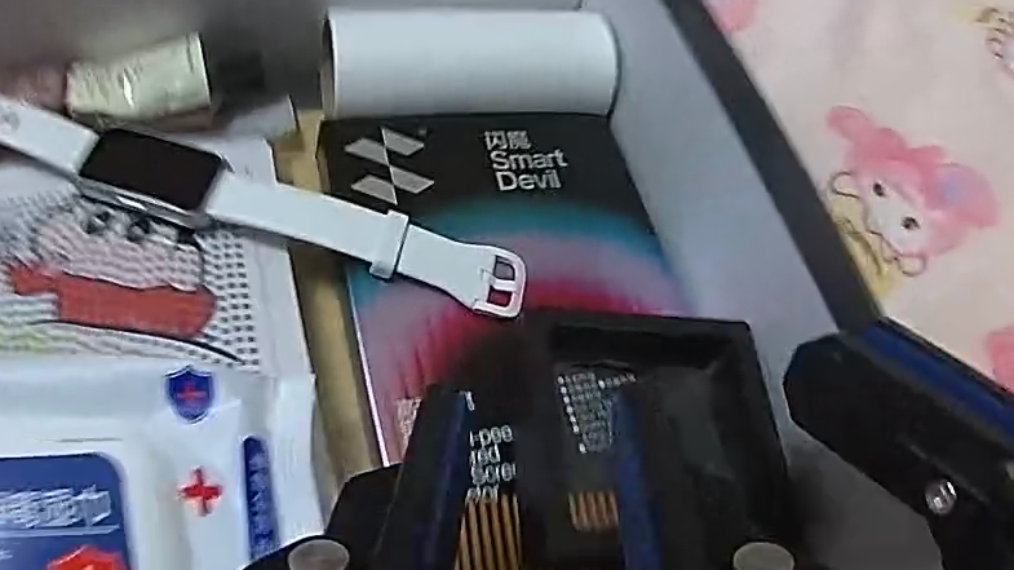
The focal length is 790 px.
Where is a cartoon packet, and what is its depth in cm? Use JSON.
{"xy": [48, 272], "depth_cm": 19.3}
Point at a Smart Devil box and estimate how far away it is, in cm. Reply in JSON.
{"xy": [513, 207], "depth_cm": 24.8}
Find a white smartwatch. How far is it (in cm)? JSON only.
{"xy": [177, 175], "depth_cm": 21.1}
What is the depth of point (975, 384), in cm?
12.4
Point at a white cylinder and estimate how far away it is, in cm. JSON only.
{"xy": [474, 58], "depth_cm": 26.2}
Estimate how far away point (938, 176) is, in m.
0.306
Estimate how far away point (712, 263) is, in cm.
23.8
